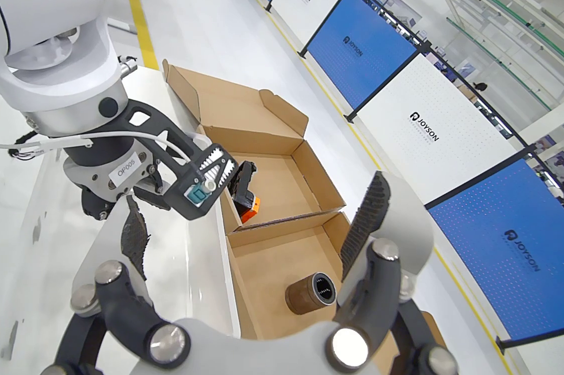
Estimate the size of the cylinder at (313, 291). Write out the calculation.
Actual span: about 8.3 cm
Edge pixels: (286, 301), (334, 285)
Span in pixels = sqrt((334 - 286)^2 + (301 - 285)^2) = 51 px
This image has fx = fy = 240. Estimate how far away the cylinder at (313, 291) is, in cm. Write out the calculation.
Distance from the camera = focal length * actual span / span in pixels = 240 * 8.3 / 51 = 39.1 cm
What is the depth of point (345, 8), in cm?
309.9
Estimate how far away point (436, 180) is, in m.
2.454
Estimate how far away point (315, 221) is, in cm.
52.0
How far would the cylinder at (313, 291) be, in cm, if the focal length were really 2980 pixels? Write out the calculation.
Distance from the camera = focal length * actual span / span in pixels = 2980 * 8.3 / 51 = 485.0 cm
